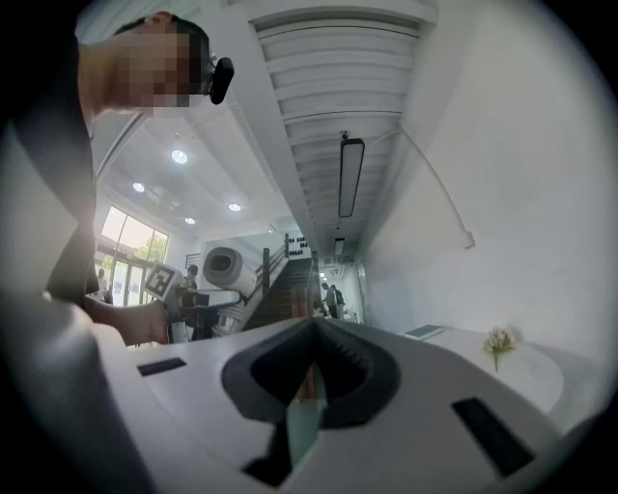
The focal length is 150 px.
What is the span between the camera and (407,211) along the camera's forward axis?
53.96 inches

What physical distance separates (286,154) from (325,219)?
5.693 ft

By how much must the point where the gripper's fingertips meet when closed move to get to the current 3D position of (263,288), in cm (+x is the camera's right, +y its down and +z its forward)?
(-134.5, 117.6, 365.8)

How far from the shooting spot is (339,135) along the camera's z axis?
1282 mm

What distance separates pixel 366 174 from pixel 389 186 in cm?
35.5

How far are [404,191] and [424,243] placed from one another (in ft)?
2.01

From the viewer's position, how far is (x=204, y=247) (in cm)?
203.4

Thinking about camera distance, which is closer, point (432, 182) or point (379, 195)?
point (432, 182)

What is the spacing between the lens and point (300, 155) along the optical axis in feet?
4.95

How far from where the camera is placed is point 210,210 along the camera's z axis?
6.01 m

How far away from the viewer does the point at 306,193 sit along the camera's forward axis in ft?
7.02

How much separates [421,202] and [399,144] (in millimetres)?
684

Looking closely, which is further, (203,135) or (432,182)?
(203,135)

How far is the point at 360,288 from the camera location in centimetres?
466.0

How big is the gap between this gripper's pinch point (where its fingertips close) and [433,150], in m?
1.36

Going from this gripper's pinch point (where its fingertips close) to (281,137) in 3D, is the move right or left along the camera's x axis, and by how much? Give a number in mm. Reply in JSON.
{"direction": "left", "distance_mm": 281}

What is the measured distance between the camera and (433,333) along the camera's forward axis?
0.76 m

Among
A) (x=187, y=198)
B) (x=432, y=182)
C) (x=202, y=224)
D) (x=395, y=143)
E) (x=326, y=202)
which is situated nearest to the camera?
(x=432, y=182)

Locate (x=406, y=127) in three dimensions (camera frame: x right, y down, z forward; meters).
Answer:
(0.882, -1.090, 1.007)

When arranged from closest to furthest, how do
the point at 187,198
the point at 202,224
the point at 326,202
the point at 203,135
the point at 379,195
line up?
1. the point at 379,195
2. the point at 326,202
3. the point at 203,135
4. the point at 187,198
5. the point at 202,224

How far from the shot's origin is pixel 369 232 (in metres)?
3.02

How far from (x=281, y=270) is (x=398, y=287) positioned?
14.506 ft

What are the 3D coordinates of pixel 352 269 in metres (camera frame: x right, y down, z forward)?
(1.560, 1.021, 5.428)

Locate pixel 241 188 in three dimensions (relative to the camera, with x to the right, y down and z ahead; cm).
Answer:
(-272.1, -211.0, 507.8)

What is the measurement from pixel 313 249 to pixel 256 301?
79.73 inches

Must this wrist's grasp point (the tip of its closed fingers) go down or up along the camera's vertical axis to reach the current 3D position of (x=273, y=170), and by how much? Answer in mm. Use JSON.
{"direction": "up", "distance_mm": 832}

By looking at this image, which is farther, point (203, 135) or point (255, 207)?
point (255, 207)
